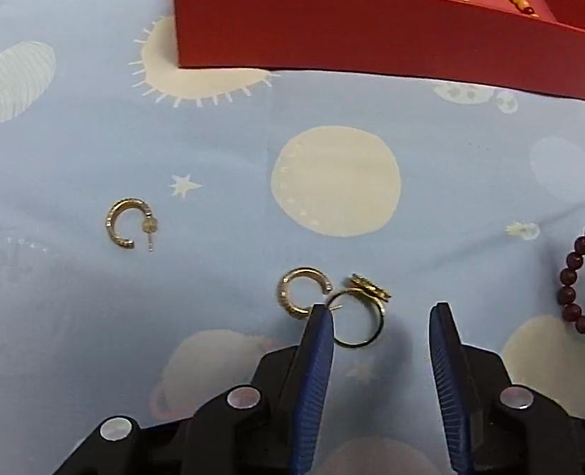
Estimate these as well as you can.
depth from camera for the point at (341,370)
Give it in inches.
That's 5.4 inches.
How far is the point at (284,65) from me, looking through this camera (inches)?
That's 7.0 inches.
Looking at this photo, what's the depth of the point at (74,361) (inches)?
The camera is 5.0 inches from the point at (74,361).
